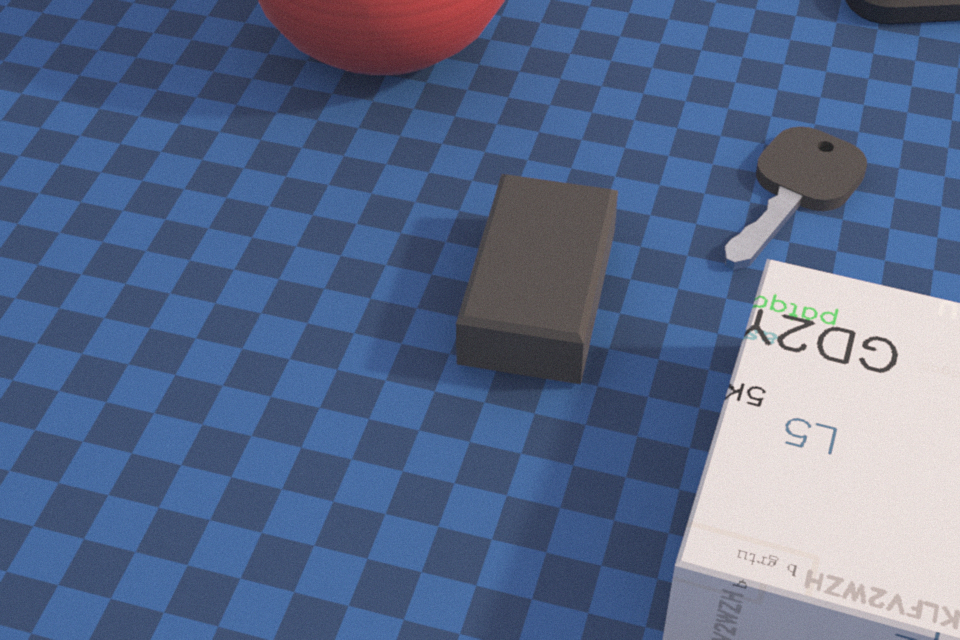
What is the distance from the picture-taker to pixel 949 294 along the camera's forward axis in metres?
0.331

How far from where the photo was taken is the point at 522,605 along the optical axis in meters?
0.278

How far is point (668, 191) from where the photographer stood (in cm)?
35.4

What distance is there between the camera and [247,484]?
0.297m

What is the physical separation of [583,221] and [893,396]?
8.0 cm

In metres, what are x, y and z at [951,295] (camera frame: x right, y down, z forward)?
(0.103, -0.005, 0.331)

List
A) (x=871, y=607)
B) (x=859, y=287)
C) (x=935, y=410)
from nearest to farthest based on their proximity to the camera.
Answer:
(x=871, y=607) < (x=935, y=410) < (x=859, y=287)

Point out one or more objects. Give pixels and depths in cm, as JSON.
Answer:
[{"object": "block", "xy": [537, 279], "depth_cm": 31.3}]

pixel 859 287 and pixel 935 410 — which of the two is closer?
pixel 935 410

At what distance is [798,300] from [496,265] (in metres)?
0.063

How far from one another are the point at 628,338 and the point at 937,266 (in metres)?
0.073

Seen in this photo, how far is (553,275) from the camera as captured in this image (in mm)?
314

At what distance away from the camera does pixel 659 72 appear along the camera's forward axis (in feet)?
1.259

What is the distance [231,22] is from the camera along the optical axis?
1.307ft

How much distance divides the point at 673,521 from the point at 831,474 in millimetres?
37

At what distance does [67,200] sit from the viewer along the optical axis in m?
0.352

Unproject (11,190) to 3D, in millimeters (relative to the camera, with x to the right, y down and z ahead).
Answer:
(-109, -30, 355)

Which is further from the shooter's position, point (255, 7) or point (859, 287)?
point (255, 7)
